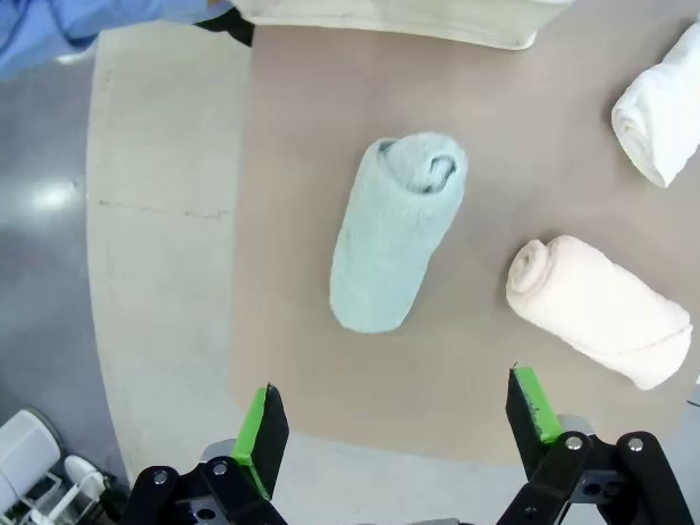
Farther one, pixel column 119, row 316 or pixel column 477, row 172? pixel column 119, row 316
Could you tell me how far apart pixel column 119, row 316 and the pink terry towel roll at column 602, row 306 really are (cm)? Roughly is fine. 174 cm
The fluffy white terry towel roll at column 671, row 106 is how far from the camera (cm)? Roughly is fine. 25 cm
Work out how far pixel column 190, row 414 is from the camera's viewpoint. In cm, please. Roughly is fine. 164 cm
